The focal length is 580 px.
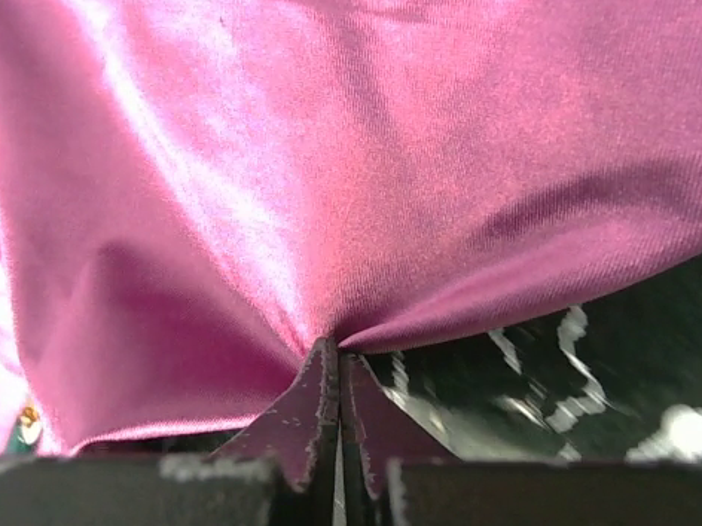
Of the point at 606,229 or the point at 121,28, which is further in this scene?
the point at 121,28

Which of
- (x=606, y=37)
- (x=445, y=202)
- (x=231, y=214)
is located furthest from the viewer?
(x=231, y=214)

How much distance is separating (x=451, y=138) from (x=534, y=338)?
0.046 m

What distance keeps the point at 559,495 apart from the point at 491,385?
4.03 inches

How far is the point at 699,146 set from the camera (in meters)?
0.100

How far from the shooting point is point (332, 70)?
13.2cm

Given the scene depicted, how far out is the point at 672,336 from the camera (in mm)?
109

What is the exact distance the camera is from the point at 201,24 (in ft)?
0.490

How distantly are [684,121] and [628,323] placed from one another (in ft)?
0.126

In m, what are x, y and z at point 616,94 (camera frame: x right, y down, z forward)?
(0.048, -0.030, 0.105)

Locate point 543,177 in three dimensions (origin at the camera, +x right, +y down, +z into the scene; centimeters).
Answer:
(3.7, -1.7, 11.4)

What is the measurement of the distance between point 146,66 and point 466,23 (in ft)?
0.298

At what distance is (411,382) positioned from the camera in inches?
5.65

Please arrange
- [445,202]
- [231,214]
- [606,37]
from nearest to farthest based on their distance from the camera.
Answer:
[606,37], [445,202], [231,214]

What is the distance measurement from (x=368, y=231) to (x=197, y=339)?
6.2 cm

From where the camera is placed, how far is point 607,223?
4.34 inches

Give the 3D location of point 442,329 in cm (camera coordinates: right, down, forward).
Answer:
(2.0, 1.5, 12.8)

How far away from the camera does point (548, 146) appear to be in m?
0.112

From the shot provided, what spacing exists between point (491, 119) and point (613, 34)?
26mm

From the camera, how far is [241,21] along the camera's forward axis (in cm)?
14.3

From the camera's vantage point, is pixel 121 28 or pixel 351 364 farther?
pixel 121 28

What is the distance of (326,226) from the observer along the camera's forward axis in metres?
0.141

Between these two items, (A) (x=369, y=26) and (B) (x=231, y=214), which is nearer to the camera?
(A) (x=369, y=26)
